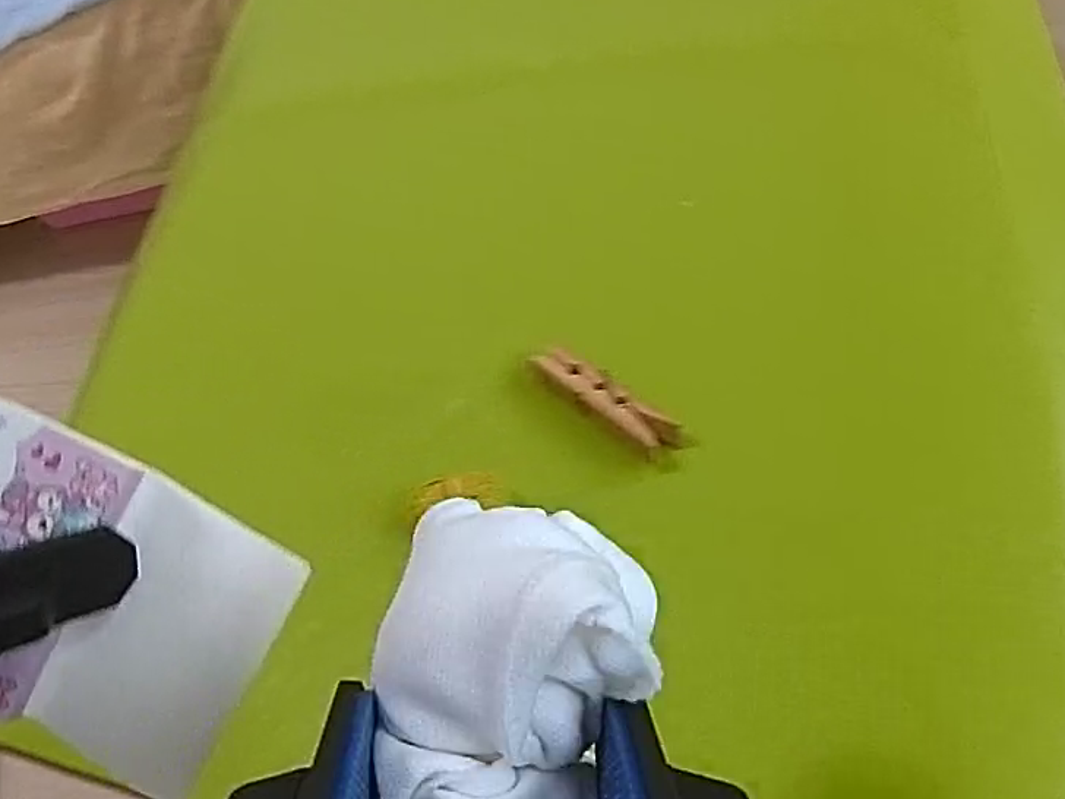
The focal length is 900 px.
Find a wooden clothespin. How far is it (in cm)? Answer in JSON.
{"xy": [590, 388], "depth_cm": 29.4}
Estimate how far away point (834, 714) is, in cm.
23.6
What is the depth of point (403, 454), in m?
0.323
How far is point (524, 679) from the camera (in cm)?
10.4
